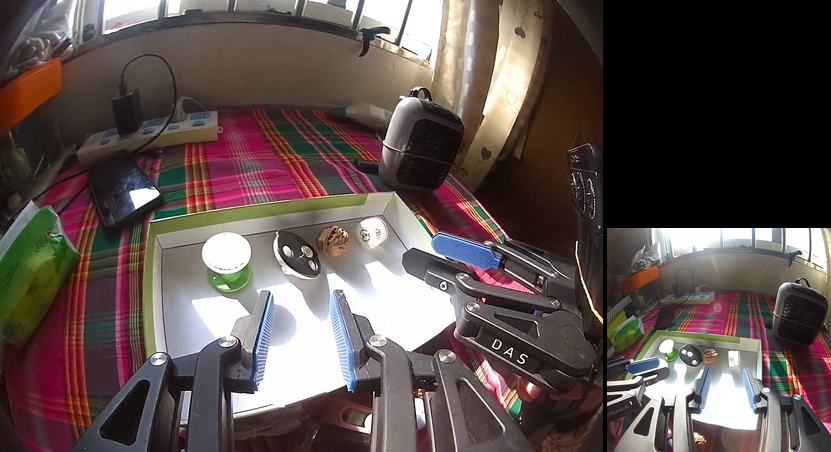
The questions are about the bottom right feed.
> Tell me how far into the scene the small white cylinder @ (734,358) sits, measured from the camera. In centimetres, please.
17.2 cm
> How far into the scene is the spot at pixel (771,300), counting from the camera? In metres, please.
0.384 m
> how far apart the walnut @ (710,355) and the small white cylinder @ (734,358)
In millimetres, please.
42 mm
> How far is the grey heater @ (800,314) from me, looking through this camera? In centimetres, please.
15.6 cm
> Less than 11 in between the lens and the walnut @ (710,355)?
Yes
